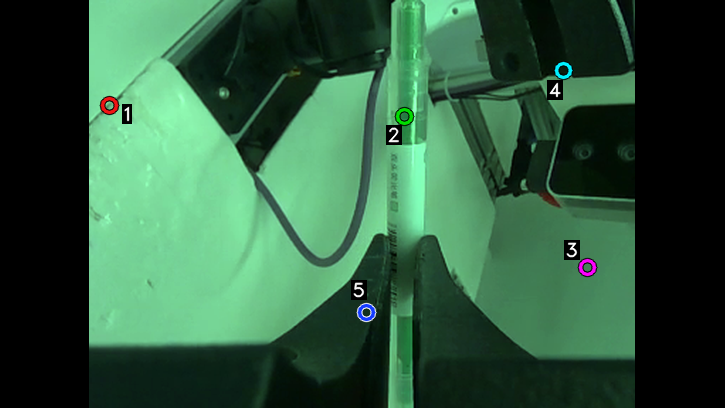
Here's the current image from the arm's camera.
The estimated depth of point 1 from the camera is 0.384 metres.
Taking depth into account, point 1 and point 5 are 0.345 metres apart.
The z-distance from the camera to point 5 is 0.095 metres.
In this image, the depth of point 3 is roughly 2.544 metres.
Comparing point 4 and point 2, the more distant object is point 4.
